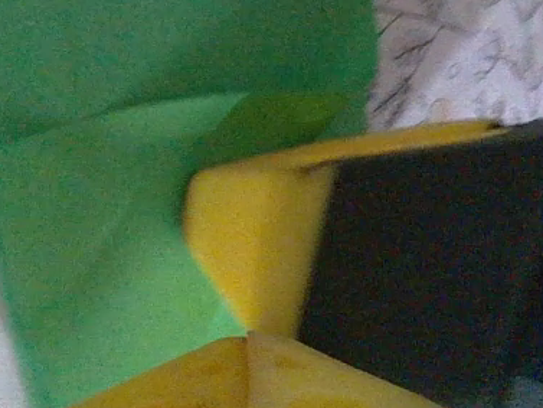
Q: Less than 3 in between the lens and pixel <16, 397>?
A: no
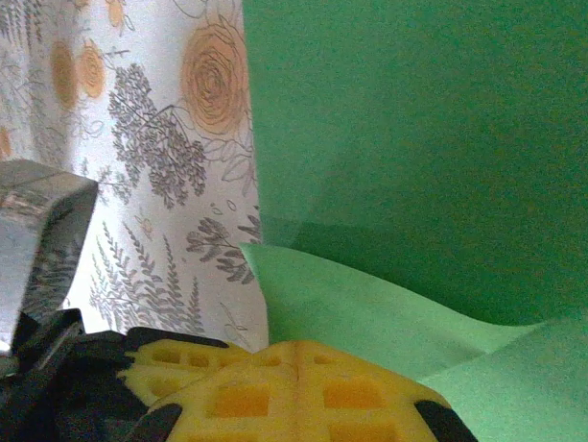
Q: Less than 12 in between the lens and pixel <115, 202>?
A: yes
